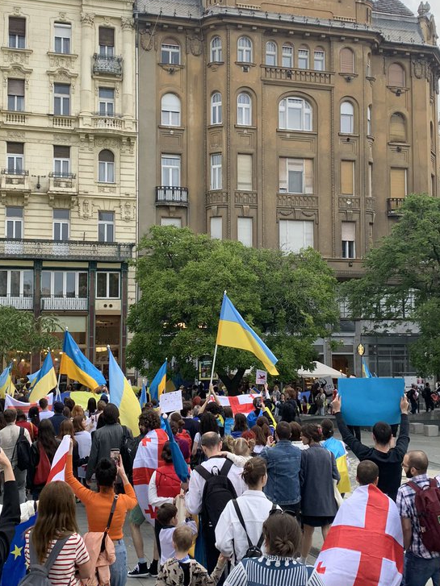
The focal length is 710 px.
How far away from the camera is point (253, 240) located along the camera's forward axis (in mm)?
43644

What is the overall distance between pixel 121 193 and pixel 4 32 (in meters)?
11.5

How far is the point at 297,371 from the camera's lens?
30781 millimetres

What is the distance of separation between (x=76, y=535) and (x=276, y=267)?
1140 inches

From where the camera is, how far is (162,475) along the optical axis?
8381 mm

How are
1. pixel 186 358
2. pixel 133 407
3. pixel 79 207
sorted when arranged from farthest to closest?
1. pixel 79 207
2. pixel 186 358
3. pixel 133 407

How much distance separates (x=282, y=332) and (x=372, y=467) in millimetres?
24264

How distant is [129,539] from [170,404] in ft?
9.82

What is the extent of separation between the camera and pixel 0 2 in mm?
40996

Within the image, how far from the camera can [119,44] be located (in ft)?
141

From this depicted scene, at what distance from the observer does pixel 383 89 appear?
47.8 metres

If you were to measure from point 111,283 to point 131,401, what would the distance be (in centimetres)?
3093

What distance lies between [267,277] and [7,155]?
19.1m

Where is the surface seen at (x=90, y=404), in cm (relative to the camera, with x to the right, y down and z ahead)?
(-272, 233, 1471)

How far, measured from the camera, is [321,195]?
148ft

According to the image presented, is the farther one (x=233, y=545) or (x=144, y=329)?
(x=144, y=329)

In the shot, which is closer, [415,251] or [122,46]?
[415,251]

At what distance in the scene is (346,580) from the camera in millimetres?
5970

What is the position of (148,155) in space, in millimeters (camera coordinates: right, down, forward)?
(-4414, -8470, 43301)

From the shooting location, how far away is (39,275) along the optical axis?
40775 mm

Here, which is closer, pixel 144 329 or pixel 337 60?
pixel 144 329

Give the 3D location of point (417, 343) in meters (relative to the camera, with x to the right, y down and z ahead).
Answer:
(8.10, 2.09, 29.25)

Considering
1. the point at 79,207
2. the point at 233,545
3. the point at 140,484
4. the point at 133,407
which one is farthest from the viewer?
the point at 79,207
